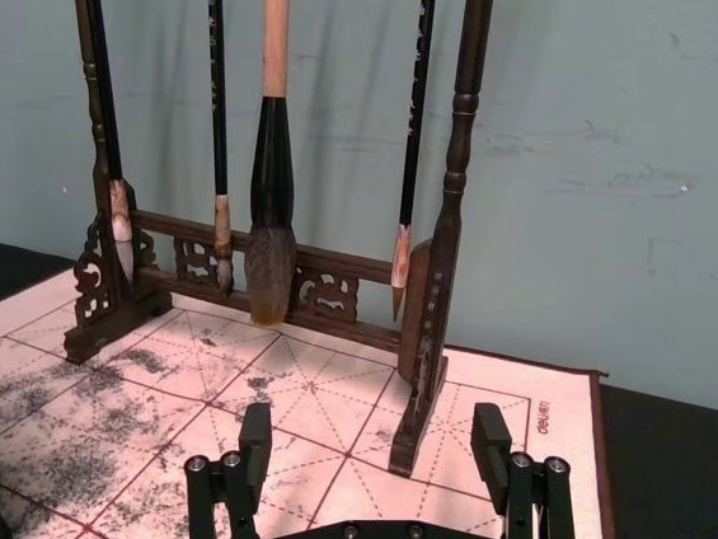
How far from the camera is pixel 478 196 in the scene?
38.7 centimetres

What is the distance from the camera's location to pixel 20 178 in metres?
0.538

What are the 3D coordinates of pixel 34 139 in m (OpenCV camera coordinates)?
(-0.341, -0.137, 0.512)

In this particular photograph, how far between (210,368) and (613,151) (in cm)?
32.8

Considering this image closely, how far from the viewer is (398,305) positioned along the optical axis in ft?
0.990

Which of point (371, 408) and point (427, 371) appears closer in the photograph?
point (427, 371)

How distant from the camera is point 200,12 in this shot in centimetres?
40.2

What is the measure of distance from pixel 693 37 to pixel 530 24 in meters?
0.097

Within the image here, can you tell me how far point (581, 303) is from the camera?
39.1cm

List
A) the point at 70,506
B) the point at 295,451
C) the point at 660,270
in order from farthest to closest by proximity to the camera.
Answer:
1. the point at 660,270
2. the point at 295,451
3. the point at 70,506

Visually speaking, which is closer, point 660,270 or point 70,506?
point 70,506

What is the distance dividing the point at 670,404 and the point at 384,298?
221mm

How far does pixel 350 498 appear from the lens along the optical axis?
0.904 ft

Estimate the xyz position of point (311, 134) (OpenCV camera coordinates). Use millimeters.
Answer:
(-39, -111, 409)

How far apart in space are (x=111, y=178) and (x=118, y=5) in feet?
0.630

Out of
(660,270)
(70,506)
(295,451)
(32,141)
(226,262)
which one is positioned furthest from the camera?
(32,141)

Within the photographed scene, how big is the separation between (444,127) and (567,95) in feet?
0.283

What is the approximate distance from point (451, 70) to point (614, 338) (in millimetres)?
240

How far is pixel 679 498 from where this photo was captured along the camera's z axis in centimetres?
28.6

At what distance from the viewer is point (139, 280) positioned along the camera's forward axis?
1.255 feet

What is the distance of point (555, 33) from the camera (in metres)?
0.331

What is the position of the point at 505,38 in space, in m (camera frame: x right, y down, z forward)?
(0.100, -0.159, 0.341)
